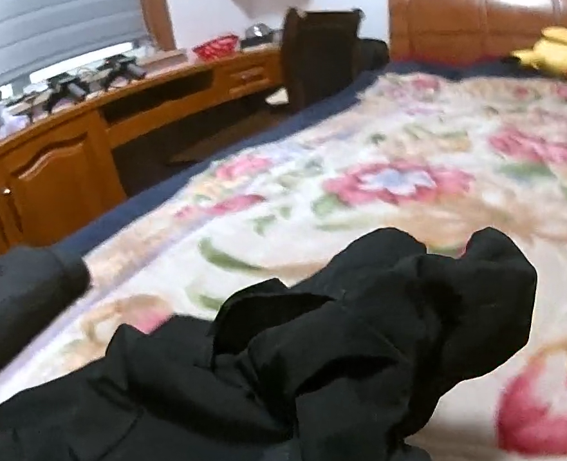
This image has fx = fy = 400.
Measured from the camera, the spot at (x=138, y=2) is 5 ft away.
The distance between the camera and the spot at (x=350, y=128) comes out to 3 ft.
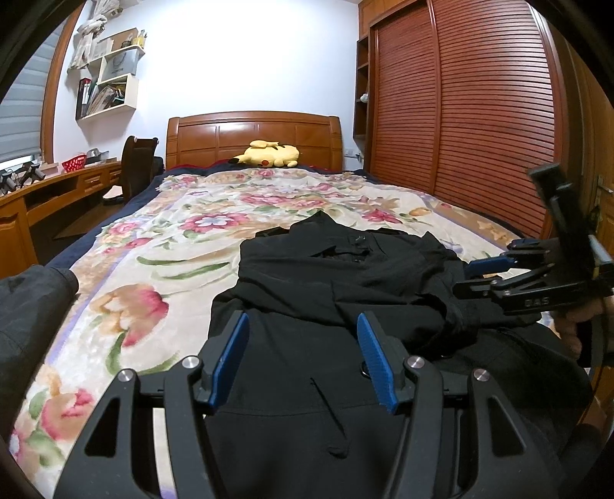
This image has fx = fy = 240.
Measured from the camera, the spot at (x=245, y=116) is 5 ft away.
